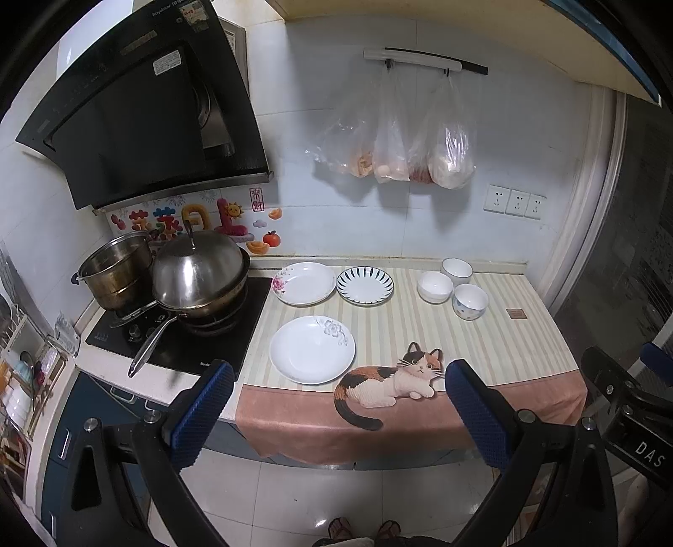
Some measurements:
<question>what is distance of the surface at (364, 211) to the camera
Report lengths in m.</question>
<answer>0.79 m from the camera.</answer>
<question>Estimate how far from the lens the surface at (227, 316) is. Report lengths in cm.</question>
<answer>Roughly 67 cm.</answer>
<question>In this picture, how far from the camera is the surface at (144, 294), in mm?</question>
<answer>Somewhere near 698 mm.</answer>
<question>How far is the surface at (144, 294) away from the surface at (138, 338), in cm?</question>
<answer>Around 16 cm.</answer>
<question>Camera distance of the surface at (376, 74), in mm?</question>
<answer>Looks like 494 mm.</answer>
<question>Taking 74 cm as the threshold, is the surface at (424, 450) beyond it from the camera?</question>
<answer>nope</answer>
